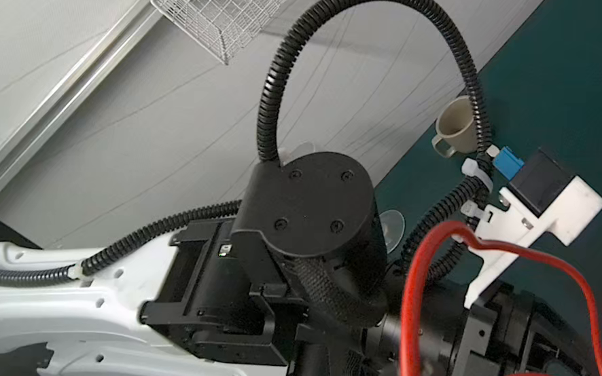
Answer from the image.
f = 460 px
distance from camera to the point at (x=39, y=159) (millimetres):
657
the point at (x=238, y=55) depth (millimetres):
638
the point at (x=435, y=161) distance from lens (millimetres):
656
the point at (x=124, y=84) distance from lens (millimetres):
632
the point at (x=456, y=162) distance to camera (millimetres):
621
